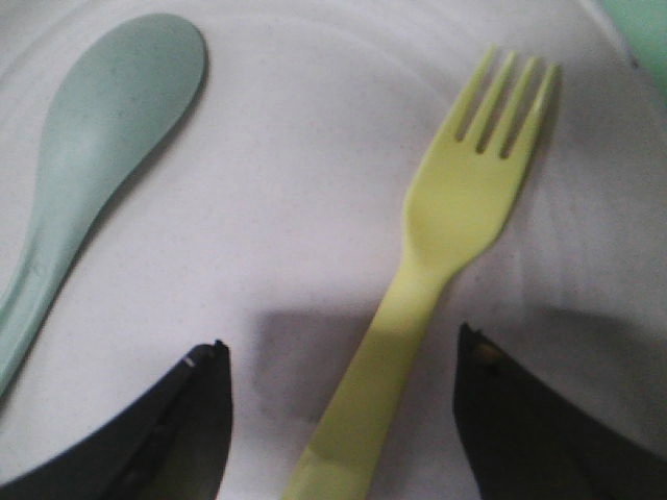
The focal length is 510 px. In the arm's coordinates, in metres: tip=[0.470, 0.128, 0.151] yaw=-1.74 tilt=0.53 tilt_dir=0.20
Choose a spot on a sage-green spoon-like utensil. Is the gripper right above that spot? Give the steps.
Sage-green spoon-like utensil: at (132, 83)
Going straight down, the gripper lands at: (354, 370)
Error right in the picture ≈ -0.056 m
Error up in the picture ≈ 0.077 m
Picture right, in the arm's axes = (cos(yaw), sin(yaw)) = (cos(-1.74), sin(-1.74)) = (-0.168, -0.986)
Picture up, in the arm's axes = (-sin(yaw), cos(yaw)) = (0.986, -0.168)
Move = error right × picture right + error up × picture up = -0.056 × (-0.168, -0.986) + 0.077 × (0.986, -0.168) = (0.085, 0.042) m
Target = tip + move = (0.470, 0.128) + (0.085, 0.042) = (0.555, 0.170) m
Length of the move = √(0.085² + 0.042²) = 0.095 m
Lined up (within 0.02 m)? 0.095 ≥ 0.02, so no
